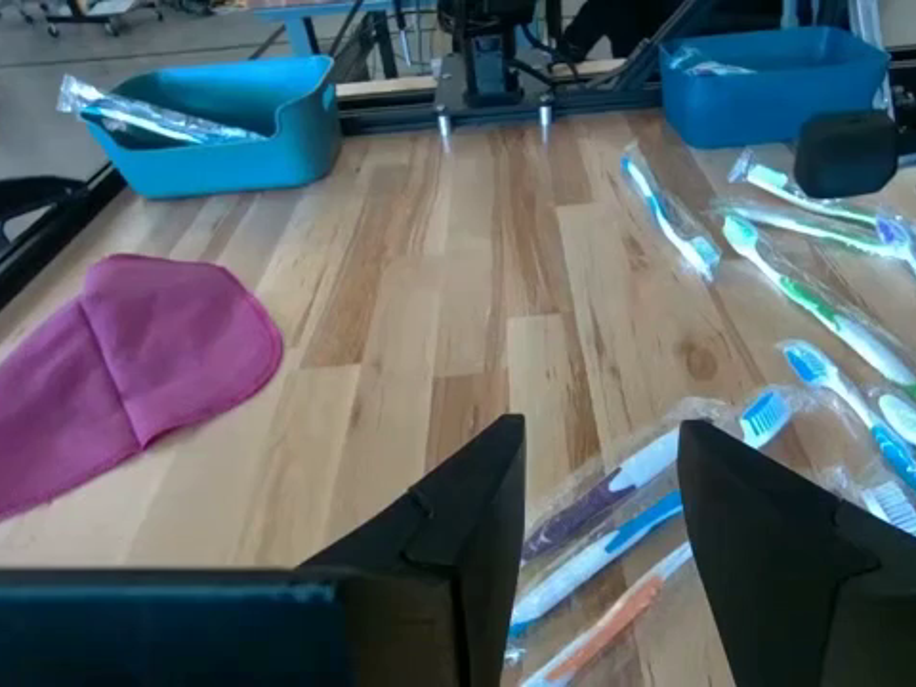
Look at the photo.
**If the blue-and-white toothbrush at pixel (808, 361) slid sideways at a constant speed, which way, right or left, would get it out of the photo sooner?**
right

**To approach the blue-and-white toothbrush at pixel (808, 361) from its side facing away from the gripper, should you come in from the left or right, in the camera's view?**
right

